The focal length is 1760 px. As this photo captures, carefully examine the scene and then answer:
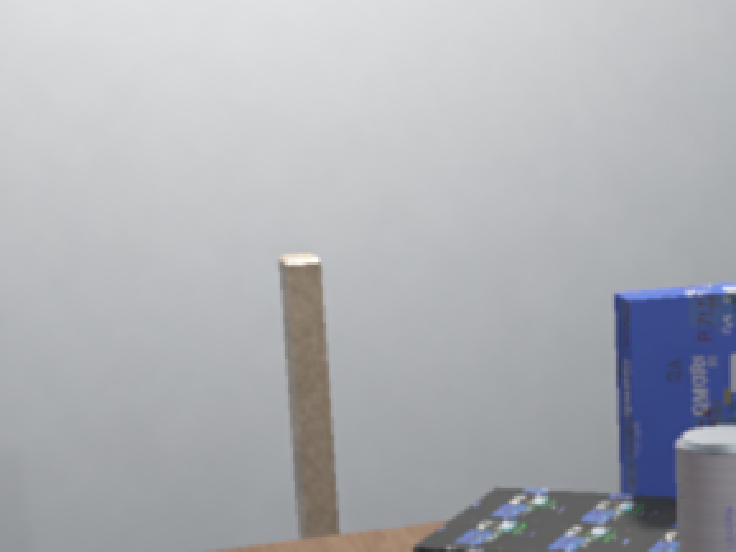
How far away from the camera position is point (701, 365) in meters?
1.256

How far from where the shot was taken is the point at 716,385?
4.132ft

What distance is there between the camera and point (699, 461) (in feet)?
3.173

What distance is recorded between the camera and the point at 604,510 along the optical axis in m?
1.214

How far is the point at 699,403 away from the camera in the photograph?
1.259 meters
